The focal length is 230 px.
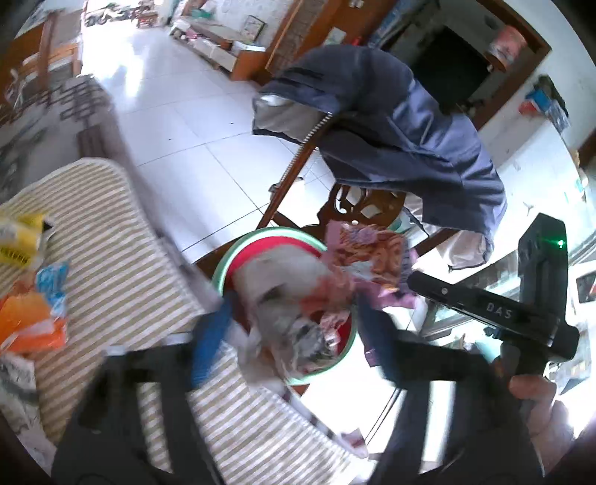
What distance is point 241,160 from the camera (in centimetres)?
137.5

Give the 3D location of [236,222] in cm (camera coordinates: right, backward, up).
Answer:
(-30.4, -114.3, 6.1)

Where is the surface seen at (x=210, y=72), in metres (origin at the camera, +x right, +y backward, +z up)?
(-0.903, -1.846, 1.686)

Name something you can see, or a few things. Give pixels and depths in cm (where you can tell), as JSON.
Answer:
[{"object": "crumpled paper wad", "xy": [294, 295]}, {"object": "bin", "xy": [224, 269], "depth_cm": 30.0}, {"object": "striped tabletop", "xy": [112, 239], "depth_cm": 18.0}]

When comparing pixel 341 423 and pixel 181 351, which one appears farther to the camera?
pixel 341 423

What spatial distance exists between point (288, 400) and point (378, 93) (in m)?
0.47

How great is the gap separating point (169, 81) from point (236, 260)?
7.096ft

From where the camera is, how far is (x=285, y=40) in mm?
1645

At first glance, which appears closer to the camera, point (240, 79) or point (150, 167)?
point (150, 167)

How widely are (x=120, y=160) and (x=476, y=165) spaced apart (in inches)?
23.06

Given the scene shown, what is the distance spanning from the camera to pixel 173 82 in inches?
60.31

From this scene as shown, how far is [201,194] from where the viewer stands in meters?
1.12

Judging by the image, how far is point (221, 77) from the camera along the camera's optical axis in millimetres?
1868

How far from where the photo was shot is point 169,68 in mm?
1626

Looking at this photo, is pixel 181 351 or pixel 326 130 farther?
pixel 326 130

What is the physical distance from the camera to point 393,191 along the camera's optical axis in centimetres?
47.2

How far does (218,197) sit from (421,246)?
3.312 feet

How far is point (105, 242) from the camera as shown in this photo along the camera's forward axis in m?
0.17
